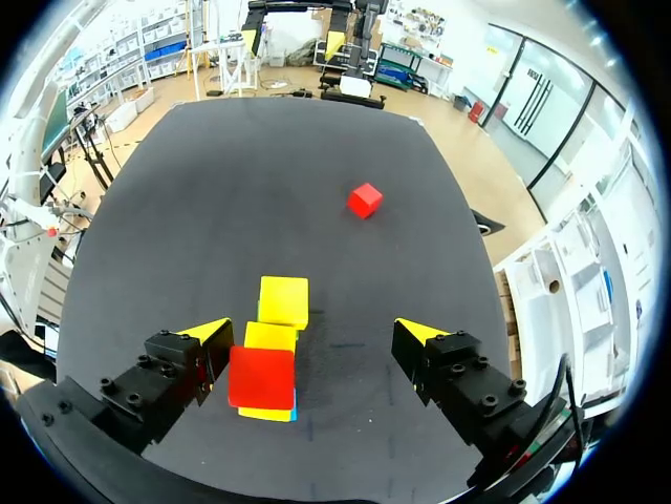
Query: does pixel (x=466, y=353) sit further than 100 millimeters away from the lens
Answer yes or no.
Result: No.
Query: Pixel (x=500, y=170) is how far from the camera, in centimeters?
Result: I'd say 196.5 centimeters.
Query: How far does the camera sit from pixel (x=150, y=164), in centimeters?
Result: 29.7 centimeters from the camera.
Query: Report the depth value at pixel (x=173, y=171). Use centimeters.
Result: That's 29.2 centimeters.
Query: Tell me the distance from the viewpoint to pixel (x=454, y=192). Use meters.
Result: Maybe 0.350 meters.
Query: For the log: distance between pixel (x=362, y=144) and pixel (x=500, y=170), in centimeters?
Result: Just about 276.3 centimeters.
